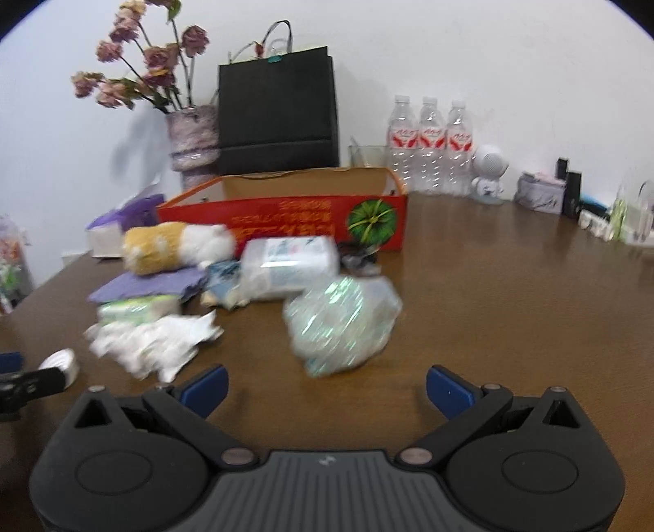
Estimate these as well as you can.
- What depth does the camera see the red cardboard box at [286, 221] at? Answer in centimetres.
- Somewhere near 34.7 cm.
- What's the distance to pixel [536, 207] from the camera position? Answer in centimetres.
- 55.6 cm, roughly.
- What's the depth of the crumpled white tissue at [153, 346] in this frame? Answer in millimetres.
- The camera is 189 mm from the crumpled white tissue at [153, 346].
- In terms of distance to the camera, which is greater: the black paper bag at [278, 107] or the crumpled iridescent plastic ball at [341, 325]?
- It's the black paper bag.
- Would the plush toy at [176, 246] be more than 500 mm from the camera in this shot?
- No
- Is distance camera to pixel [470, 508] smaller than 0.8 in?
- No
